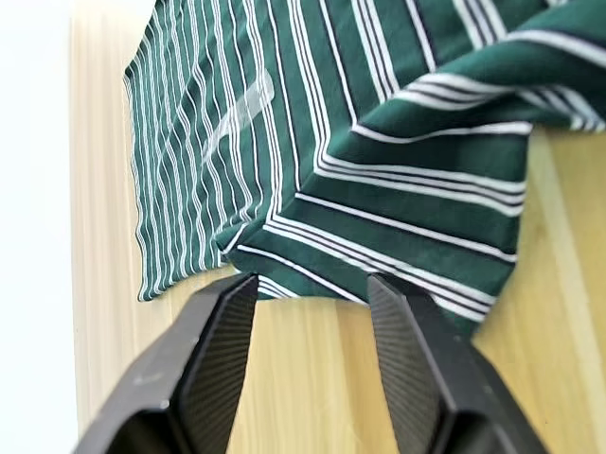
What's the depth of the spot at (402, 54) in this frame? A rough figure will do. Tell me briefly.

Roughly 111 mm.

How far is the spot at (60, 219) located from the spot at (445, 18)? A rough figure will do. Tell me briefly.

approx 802 mm

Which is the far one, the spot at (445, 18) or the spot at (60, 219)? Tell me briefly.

The spot at (60, 219) is the more distant one.

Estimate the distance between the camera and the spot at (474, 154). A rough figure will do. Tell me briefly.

Somewhere near 93 mm.

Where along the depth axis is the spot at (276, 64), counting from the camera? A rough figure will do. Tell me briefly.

About 167 mm from the camera.

